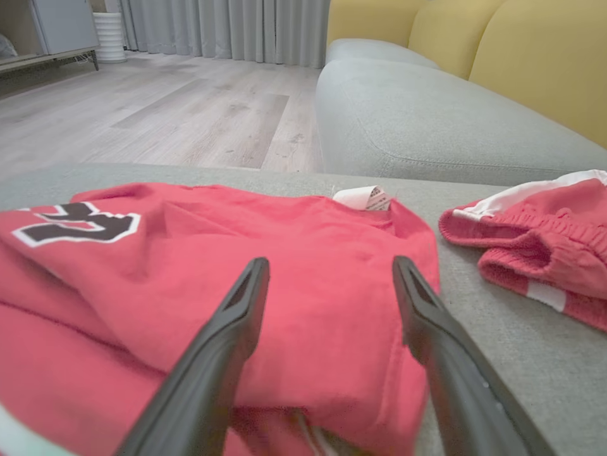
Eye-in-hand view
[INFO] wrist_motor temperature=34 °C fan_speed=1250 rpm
Query: In terms of distance from the camera, does the spot at (193, 302) exceed the spot at (547, 313)? Reply YES or NO.
Result: NO
Query: Tell me how far into the scene the spot at (333, 275) sits, measured from the camera. Answer in centimeters.
Result: 14.3 centimeters
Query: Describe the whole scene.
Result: Two dark gripper fingers reach over a red garment with a black and white design, spread on a grey cushioned surface. Another red piece of clothing with white trim lies to the right. Behind them are a grey and yellow sofa, a pale wood-look floor and grey curtains.
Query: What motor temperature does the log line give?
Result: The log line gives a wrist motor temperature of 34 °C.
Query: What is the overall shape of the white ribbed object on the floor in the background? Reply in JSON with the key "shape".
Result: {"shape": "cylindrical"}
Query: Less than 500 centimeters between the lens and the white ribbed bin at pixel (110, 35)? Reply YES or NO.
Result: YES
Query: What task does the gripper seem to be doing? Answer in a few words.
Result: Handling or folding clothes
Query: Is the camera more than 300 centimeters away from the spot at (443, 48)? Reply YES or NO.
Result: NO
